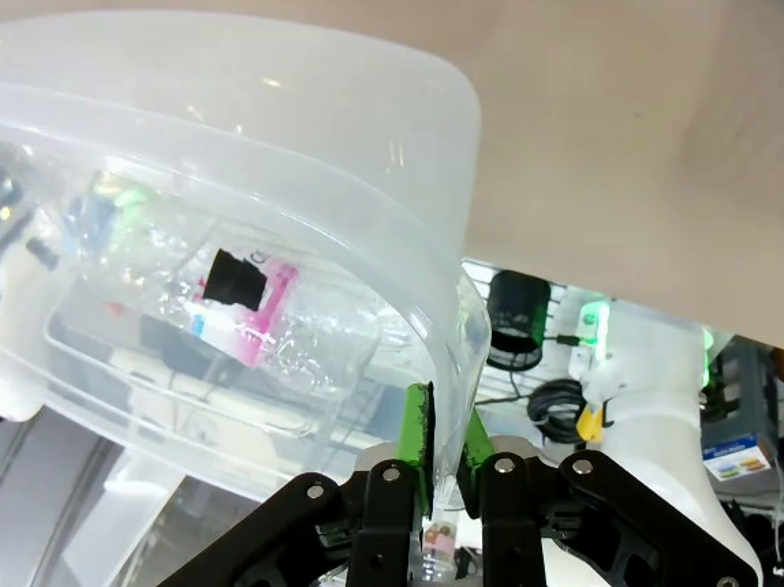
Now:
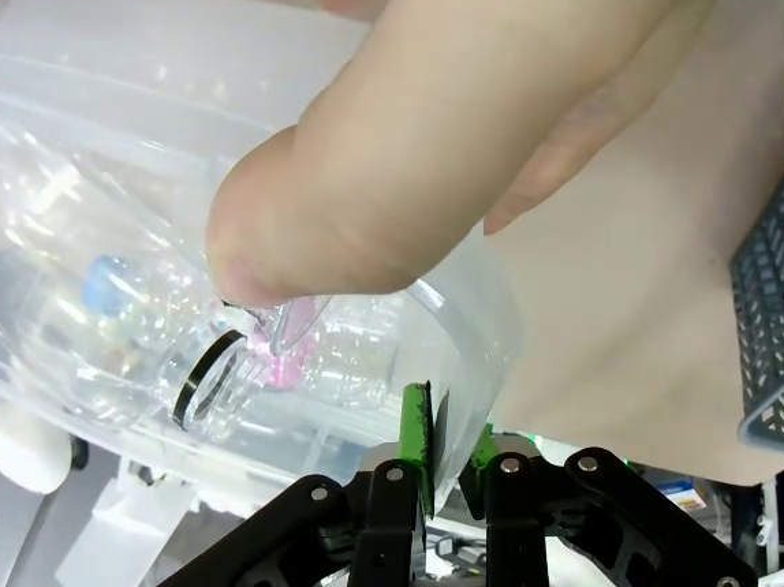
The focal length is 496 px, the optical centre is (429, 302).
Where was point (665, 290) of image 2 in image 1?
[751, 16]
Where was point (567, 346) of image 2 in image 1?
[643, 118]
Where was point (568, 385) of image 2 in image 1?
[649, 191]
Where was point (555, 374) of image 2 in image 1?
[631, 173]
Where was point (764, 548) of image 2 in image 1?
out of view
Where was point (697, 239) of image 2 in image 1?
out of view
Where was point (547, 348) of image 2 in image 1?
[617, 126]
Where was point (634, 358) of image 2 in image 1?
[728, 135]
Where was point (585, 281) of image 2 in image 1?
[654, 6]
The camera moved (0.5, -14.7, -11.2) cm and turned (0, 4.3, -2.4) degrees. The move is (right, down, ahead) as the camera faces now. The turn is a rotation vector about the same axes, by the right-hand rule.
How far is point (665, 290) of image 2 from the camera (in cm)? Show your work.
Same point in image 1: (751, 16)
Lens distortion: too large to triangulate
Depth ≈ 33.1 cm
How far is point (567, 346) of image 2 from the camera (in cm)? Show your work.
Same point in image 1: (643, 118)
Lens distortion: too large to triangulate
Depth ≈ 40.1 cm
